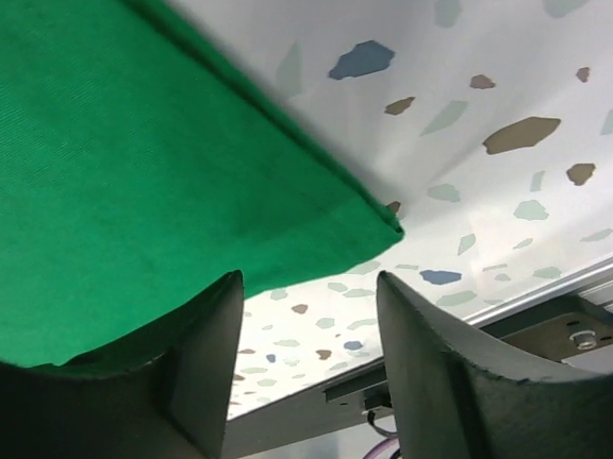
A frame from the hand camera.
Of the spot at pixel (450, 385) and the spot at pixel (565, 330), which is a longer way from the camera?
spot at pixel (565, 330)

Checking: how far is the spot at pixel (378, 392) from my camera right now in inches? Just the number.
12.2

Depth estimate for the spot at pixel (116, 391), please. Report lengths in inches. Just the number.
2.1

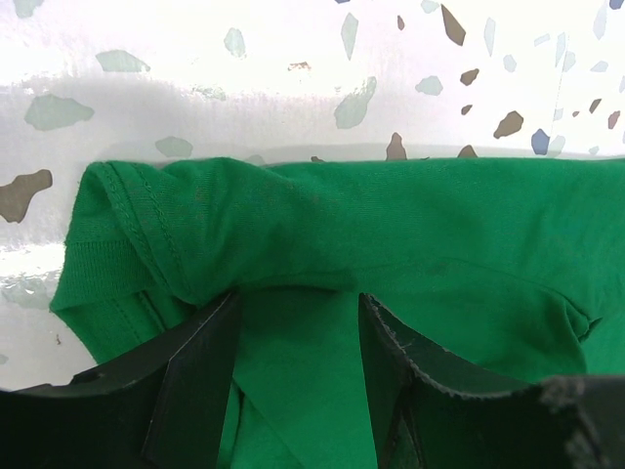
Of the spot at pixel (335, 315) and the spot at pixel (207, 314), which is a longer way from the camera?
spot at pixel (335, 315)

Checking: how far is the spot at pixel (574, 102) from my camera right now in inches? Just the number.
7.8

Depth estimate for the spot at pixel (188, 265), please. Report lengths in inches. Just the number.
5.0

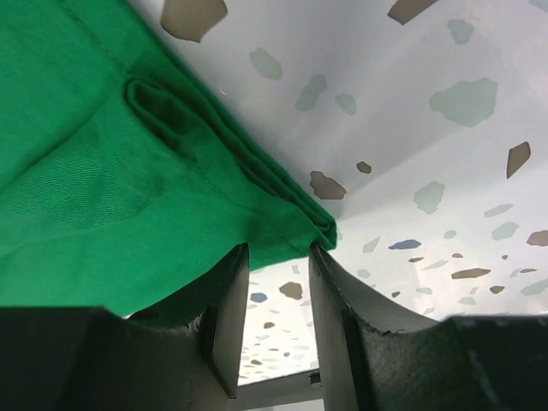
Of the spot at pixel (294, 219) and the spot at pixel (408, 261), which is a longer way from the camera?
spot at pixel (408, 261)

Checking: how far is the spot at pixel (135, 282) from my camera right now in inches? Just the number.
7.8

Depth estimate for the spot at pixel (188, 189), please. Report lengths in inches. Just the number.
5.2

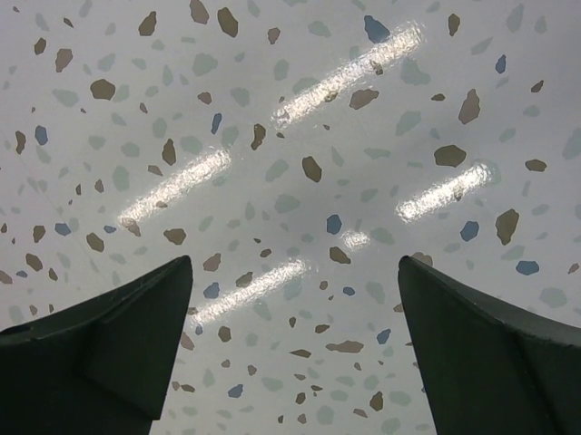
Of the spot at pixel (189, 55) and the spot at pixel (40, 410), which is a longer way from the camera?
spot at pixel (189, 55)

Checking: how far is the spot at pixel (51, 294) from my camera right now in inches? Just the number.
13.2

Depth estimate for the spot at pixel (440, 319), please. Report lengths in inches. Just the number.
4.2

